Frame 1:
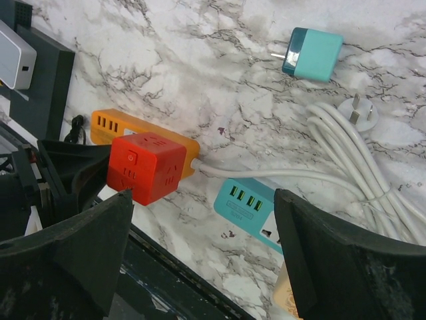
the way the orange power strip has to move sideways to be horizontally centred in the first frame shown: right.
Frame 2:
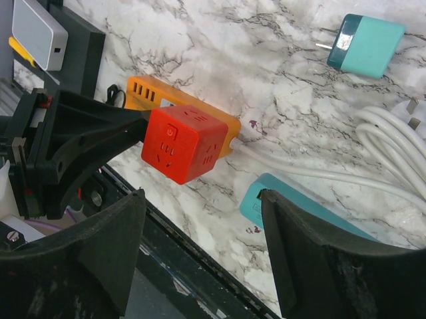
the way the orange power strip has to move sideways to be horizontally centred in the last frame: right.
